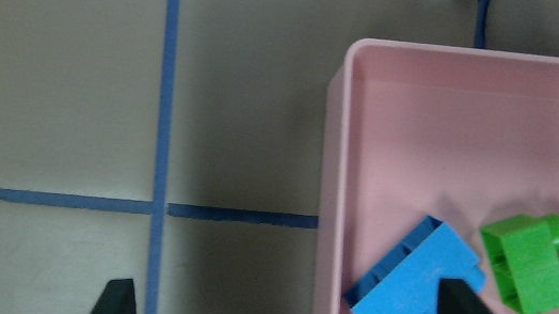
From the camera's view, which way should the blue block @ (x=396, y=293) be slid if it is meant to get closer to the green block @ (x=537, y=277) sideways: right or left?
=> right
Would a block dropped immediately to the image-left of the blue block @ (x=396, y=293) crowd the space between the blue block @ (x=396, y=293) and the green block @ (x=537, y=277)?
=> no
